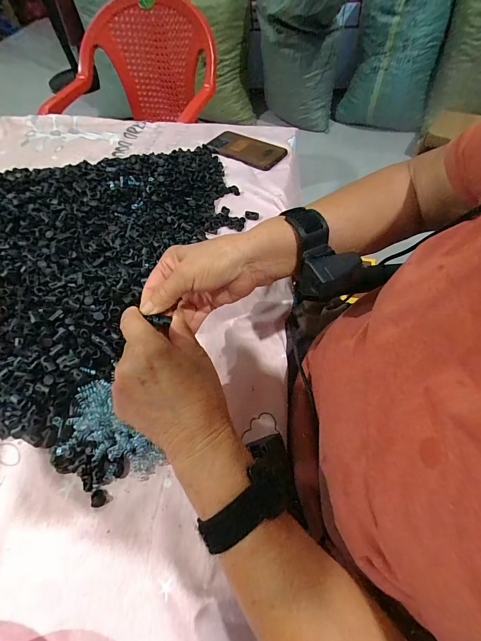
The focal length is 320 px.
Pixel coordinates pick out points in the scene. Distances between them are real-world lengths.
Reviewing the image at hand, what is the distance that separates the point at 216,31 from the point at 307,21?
428 mm

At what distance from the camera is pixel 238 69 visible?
155.5 cm

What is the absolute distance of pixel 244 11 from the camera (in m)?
1.432

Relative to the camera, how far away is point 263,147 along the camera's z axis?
0.634 metres

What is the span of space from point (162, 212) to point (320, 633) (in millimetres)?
516

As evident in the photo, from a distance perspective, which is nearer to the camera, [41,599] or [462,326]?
[462,326]

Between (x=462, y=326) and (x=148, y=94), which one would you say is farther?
(x=148, y=94)

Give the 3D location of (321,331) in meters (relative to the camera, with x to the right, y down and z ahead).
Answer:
(0.109, 0.014, 0.427)

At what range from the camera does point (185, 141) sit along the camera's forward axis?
2.197 feet

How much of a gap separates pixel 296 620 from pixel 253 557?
0.127ft

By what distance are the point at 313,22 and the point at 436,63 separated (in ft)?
1.859

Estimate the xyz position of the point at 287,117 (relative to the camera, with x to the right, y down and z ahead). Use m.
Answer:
(0.255, -1.095, 1.651)

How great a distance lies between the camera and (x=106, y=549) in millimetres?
303

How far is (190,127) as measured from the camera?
70.7 cm

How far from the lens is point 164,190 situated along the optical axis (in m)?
0.541

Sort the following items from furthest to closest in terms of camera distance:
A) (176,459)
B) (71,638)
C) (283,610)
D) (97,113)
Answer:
(97,113), (71,638), (176,459), (283,610)

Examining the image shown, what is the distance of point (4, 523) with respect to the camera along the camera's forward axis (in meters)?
0.322

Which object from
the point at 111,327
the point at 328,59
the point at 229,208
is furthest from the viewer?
the point at 328,59

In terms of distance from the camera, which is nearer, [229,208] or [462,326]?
[462,326]

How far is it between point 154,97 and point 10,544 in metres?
1.196

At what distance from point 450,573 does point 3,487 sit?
15.16 inches

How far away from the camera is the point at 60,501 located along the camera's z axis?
327 mm

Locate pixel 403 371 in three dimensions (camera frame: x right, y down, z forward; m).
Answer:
(0.123, 0.038, 0.241)
